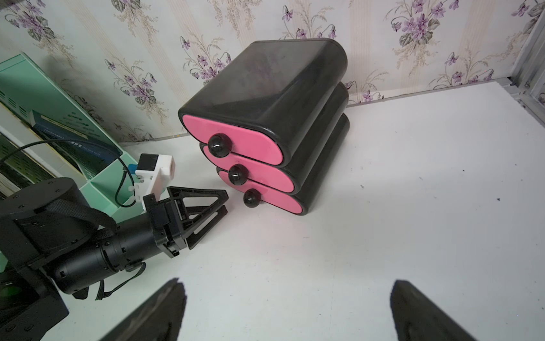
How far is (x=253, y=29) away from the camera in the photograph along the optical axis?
448mm

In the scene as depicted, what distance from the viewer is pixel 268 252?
0.34m

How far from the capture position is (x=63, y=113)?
22.42 inches

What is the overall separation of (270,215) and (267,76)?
0.693 feet

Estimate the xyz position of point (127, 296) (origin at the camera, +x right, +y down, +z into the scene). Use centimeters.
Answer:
(-23.8, 19.3, 37.1)

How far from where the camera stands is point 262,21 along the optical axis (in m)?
0.44

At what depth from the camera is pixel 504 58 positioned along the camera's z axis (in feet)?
1.37

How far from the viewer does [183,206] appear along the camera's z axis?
30.6cm

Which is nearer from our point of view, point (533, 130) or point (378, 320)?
point (378, 320)

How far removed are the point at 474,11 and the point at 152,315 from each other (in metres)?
0.60

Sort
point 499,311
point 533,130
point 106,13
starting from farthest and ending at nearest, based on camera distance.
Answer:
point 106,13 → point 533,130 → point 499,311

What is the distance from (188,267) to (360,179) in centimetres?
32.4

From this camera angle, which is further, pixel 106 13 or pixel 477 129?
pixel 106 13

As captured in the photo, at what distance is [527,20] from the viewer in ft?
1.22

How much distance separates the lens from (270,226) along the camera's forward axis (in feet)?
1.21

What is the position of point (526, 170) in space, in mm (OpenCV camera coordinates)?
(374, 0, 299)

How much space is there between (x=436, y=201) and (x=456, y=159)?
8.8 centimetres

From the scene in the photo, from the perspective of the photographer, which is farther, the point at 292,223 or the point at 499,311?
the point at 292,223

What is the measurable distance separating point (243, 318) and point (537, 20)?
2.266ft

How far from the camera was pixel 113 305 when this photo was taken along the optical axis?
368 millimetres

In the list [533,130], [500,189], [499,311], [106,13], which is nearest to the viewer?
[499,311]

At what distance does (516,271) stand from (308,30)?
0.47m

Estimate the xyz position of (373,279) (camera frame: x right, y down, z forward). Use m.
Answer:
(0.132, 0.132, 0.278)
